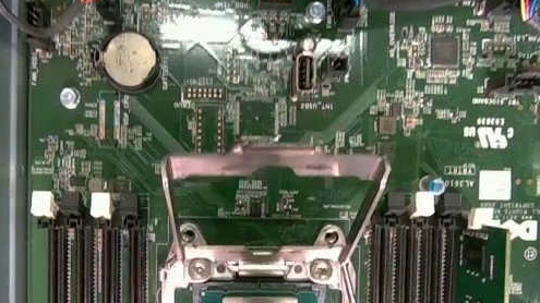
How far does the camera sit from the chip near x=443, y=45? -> Approximately 0.172 metres
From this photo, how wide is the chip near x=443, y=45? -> Approximately 0.011 metres
